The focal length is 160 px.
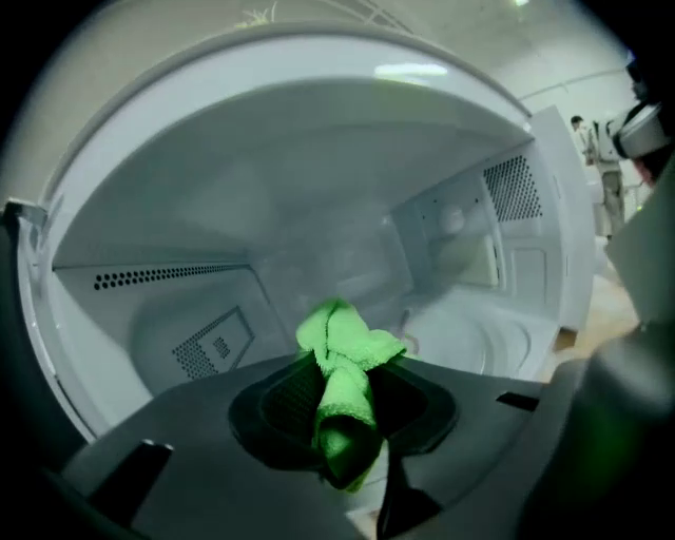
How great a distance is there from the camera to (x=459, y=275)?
0.685ft

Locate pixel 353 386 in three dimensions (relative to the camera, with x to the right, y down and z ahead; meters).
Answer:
(0.009, 0.071, 0.085)

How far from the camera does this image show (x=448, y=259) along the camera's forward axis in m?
0.219

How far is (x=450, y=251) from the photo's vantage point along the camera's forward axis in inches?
8.24

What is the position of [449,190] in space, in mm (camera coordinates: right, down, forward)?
(143, -104, 168)

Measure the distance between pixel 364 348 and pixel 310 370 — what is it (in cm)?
3.8

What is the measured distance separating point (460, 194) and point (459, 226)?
42 millimetres

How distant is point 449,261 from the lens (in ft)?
0.714

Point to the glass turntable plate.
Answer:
[475,338]

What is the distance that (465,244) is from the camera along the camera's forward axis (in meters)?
0.180

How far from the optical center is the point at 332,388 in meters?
0.083

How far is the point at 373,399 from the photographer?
8.9 cm

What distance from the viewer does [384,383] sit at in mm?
86
